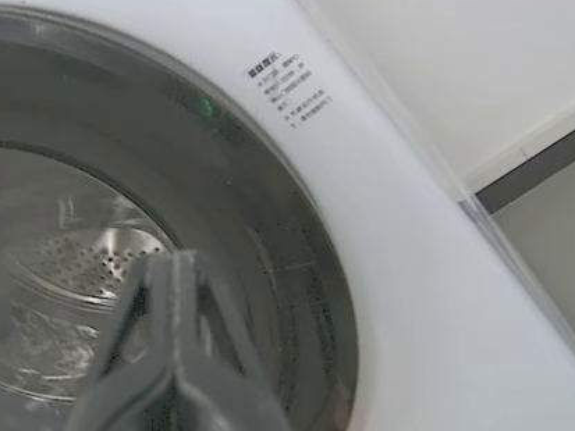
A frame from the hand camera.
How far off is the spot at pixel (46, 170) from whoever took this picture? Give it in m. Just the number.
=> 0.466
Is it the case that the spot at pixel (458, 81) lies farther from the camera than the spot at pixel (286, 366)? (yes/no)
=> yes
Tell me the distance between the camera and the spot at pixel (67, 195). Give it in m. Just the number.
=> 0.484
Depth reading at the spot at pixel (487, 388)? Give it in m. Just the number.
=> 0.524
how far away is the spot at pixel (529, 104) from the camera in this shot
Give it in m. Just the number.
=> 1.059
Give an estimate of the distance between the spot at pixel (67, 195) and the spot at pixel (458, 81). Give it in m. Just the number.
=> 0.708
